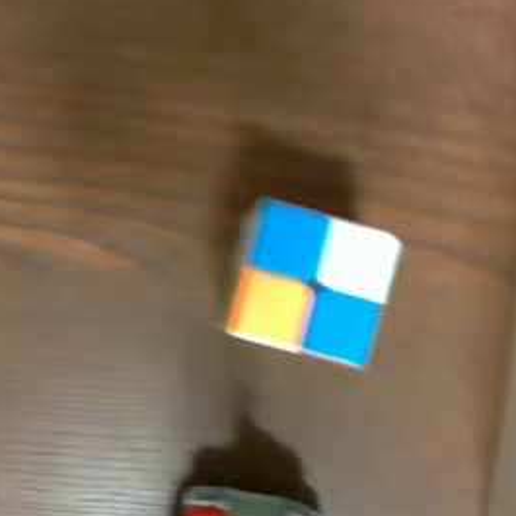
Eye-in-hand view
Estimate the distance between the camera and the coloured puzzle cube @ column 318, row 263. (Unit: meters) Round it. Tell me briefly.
The depth is 0.23 meters.

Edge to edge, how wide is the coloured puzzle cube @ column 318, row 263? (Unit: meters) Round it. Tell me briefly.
Roughly 0.05 meters.

